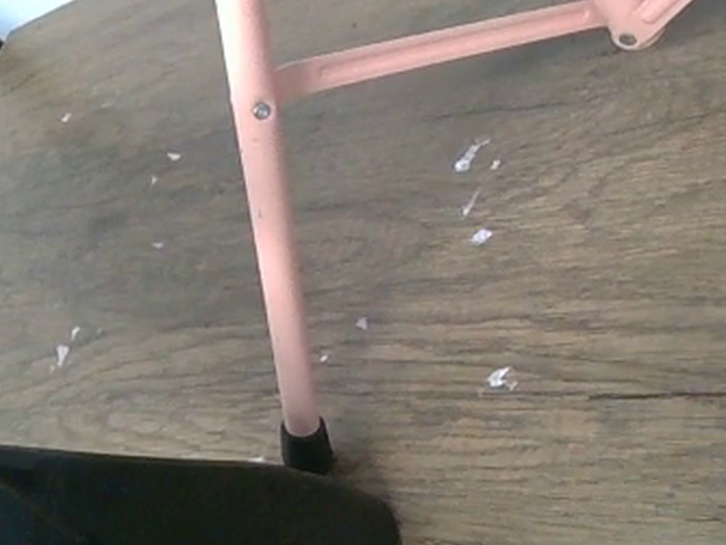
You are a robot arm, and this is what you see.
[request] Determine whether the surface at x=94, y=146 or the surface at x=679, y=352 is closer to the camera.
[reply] surface at x=679, y=352
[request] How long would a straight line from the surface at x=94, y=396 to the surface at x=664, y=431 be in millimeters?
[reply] 314
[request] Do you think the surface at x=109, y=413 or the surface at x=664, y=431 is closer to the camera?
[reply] surface at x=664, y=431
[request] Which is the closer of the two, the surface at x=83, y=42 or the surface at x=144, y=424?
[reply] surface at x=144, y=424
